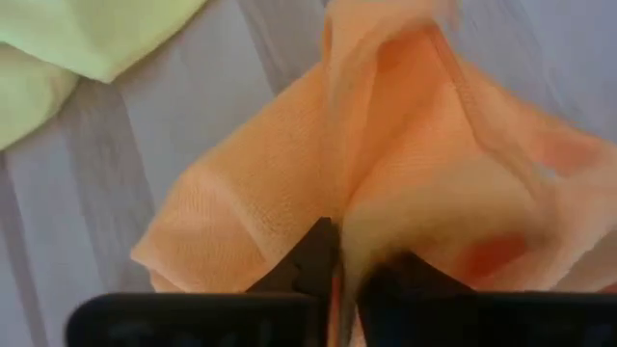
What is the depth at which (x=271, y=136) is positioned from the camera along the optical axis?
139 millimetres

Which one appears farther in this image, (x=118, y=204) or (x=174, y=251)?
(x=118, y=204)

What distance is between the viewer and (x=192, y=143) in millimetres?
178

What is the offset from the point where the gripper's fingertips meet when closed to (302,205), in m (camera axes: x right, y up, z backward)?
(-0.014, 0.006, -0.019)

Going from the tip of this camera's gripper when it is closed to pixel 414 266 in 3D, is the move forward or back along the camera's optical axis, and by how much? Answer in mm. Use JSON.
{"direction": "back", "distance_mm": 40}

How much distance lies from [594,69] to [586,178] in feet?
0.245

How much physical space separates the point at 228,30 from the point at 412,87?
116 mm

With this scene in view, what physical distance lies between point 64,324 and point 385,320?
20.5 centimetres

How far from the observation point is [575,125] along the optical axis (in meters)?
0.143

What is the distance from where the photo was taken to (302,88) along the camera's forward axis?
144mm

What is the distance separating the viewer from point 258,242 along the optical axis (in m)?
0.128

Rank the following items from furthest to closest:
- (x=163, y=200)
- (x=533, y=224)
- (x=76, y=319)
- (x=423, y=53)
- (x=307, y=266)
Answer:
(x=163, y=200)
(x=423, y=53)
(x=533, y=224)
(x=307, y=266)
(x=76, y=319)

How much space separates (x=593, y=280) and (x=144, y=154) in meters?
0.219

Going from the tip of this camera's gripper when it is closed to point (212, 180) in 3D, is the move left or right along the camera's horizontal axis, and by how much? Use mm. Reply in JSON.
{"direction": "left", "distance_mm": 53}

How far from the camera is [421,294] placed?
5.6 centimetres

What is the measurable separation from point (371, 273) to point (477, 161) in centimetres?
6.3

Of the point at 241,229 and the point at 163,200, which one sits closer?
the point at 241,229

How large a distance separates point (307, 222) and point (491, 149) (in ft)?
0.240

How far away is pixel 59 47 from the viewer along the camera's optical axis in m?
0.170

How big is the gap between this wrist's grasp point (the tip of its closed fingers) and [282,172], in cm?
3.8

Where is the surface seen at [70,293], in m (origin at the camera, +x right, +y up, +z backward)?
(-0.140, -0.069, -0.182)

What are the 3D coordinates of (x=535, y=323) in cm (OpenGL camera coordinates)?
(2.6, -1.7, -3.6)

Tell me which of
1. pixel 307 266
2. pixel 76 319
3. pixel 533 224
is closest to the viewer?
pixel 76 319

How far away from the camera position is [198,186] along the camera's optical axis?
140 mm

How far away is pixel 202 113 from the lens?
0.585 feet

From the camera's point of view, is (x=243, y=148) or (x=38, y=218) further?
(x=38, y=218)

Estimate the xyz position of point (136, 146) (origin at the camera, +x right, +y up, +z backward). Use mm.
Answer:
(-102, 17, -184)
